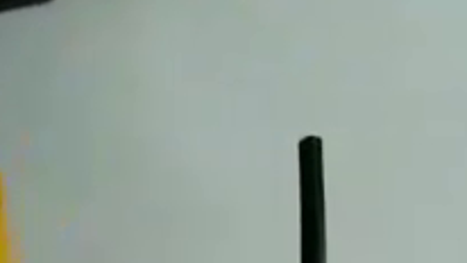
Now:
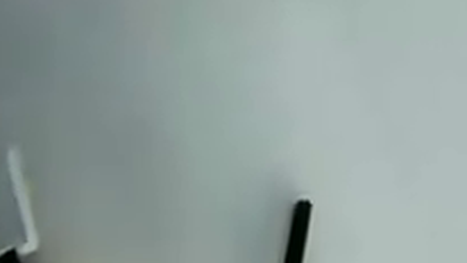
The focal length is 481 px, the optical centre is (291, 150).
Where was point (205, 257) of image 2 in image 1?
[119, 160]
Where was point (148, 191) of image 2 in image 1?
[83, 135]
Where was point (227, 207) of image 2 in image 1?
[127, 136]
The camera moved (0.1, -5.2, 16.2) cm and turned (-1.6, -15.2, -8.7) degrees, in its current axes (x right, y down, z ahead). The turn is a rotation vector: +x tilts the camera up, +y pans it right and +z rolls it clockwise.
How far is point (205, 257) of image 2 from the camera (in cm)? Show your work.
In image 1: (119, 160)
Lens distortion: too large to triangulate
Depth by eye ≈ 16.7 cm
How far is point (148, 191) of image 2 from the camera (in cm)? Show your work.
In image 1: (83, 135)
Lens distortion: too large to triangulate
Depth by eye ≈ 18.2 cm
